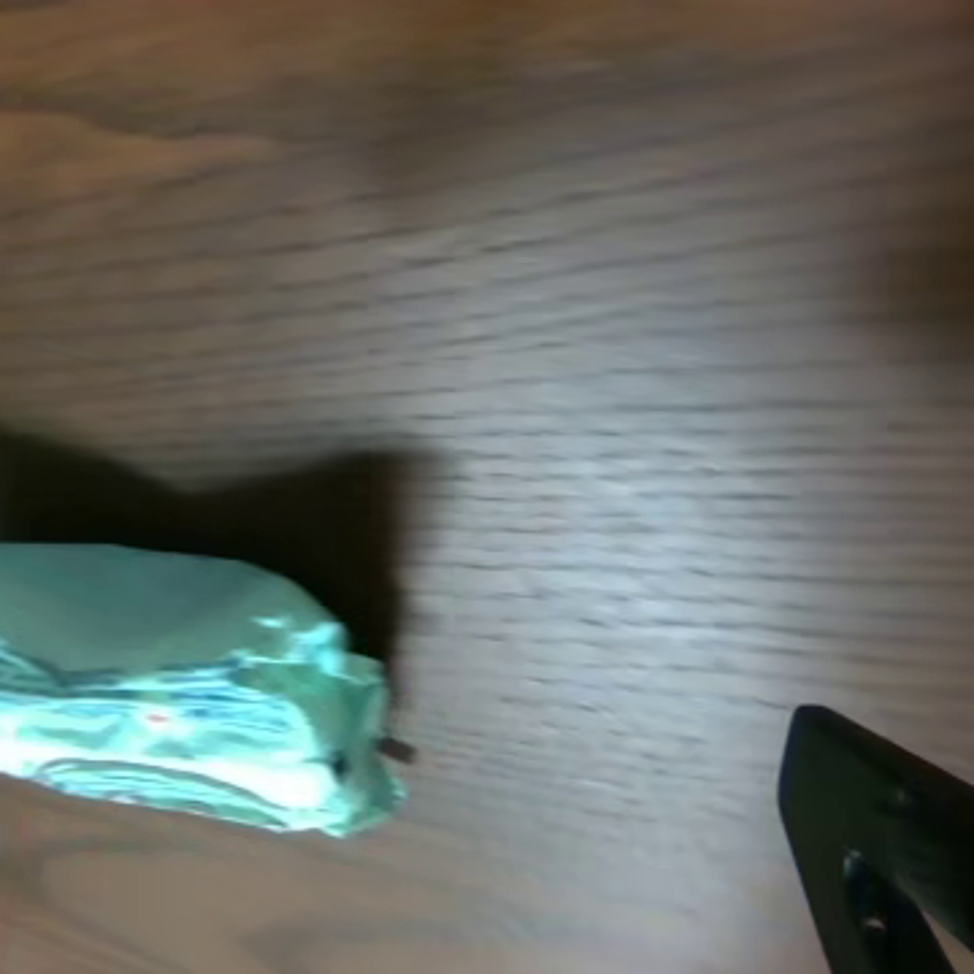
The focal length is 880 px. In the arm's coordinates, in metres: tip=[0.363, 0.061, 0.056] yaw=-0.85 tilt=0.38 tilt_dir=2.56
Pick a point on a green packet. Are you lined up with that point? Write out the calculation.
Green packet: at (142, 677)
Going straight down, the gripper lands at: (505, 501)
Gap right in the image: about -0.053 m
Gap up in the image: about -0.027 m
Image right, in the arm's axes = (cos(yaw), sin(yaw)) = (cos(-0.85), sin(-0.85)) = (0.660, -0.751)
Image up, in the arm's axes = (-sin(yaw), cos(yaw)) = (0.751, 0.660)
Move = gap right * image right + gap up * image up = -0.053 * (0.660, -0.751) + (-0.027) * (0.751, 0.660) = (-0.055, 0.022) m
New position = tip + move = (0.363, 0.061) + (-0.055, 0.022) = (0.308, 0.083) m
Distance to move = sqrt((-0.055)^2 + 0.022^2) = 0.059 m
Lined up (within 0.02 m)? 0.059 >= 0.02, so no
